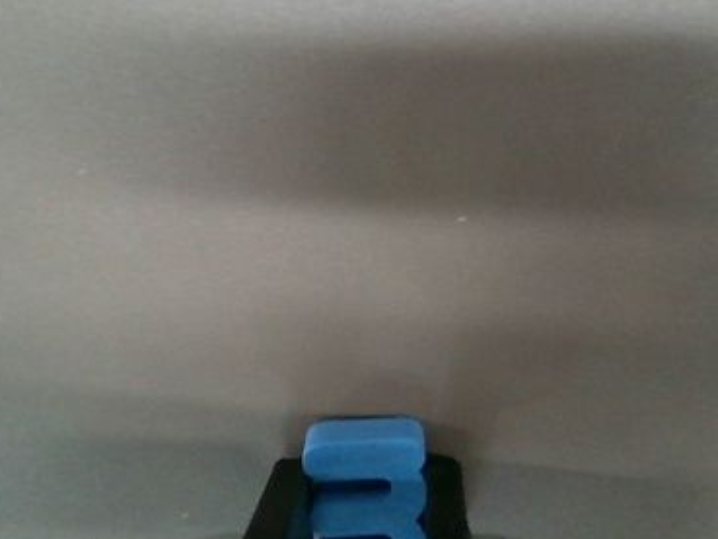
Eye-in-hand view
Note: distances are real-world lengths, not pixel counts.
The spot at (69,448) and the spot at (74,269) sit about 1.7 inches from each other.
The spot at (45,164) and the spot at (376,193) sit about 2.5 inches from each other.
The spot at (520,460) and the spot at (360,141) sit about 2.8 inches from each other.
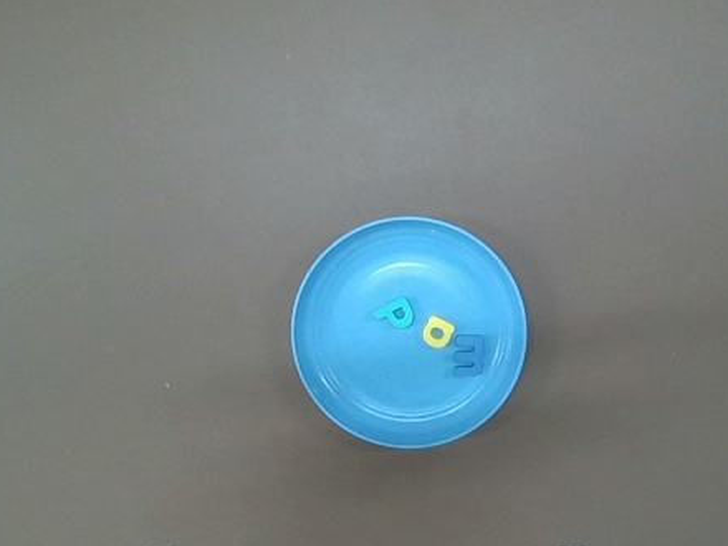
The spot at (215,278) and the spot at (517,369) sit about 10.6 inches from each other.
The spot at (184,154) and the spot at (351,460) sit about 11.9 inches from each other.
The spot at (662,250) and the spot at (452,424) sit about 9.2 inches from each other.
